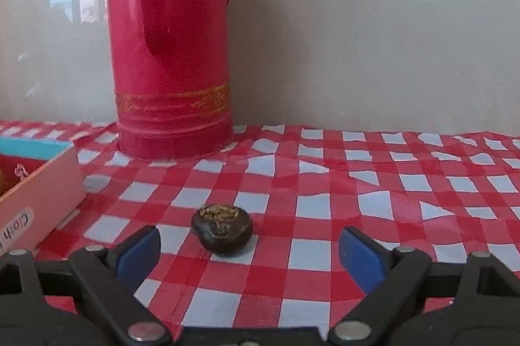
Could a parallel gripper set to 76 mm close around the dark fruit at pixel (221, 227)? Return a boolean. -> true
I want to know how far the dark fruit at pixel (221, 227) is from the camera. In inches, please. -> 9.7 in
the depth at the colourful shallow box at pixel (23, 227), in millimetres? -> 229 mm
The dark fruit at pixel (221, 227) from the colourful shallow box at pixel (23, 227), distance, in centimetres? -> 15.9 cm
